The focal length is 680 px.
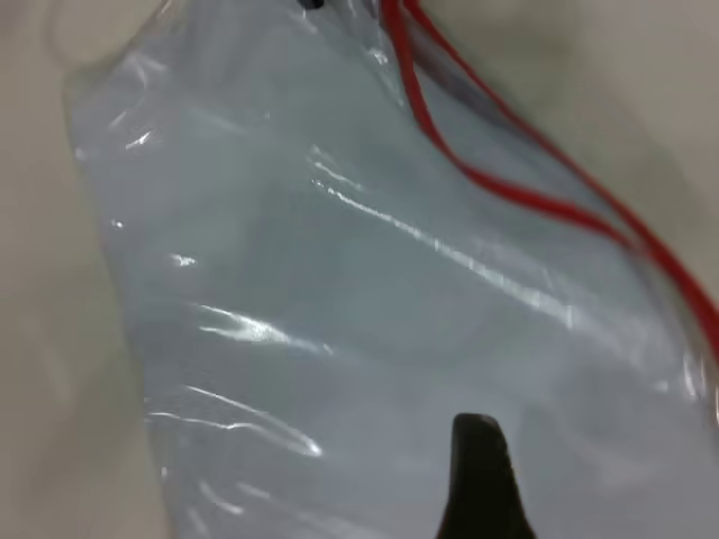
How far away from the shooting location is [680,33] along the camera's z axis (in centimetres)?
27.9

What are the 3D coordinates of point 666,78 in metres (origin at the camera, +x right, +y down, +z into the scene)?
(0.126, -0.080, 0.278)

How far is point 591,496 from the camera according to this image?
9.99 inches

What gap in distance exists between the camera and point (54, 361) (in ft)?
1.079

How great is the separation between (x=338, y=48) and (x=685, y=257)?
176 millimetres

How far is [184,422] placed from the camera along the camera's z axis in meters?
0.304

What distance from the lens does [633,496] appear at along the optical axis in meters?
0.250

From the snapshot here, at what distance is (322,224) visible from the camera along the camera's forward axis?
304 mm

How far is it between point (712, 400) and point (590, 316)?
0.168 ft

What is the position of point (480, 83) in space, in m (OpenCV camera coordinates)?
(0.055, -0.083, 0.299)

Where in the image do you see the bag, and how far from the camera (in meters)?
(337,337), 0.292 meters

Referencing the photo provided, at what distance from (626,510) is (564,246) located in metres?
0.101

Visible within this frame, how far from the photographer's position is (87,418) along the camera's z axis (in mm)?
318

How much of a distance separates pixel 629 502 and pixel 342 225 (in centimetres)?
15.7

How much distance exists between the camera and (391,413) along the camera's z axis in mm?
279
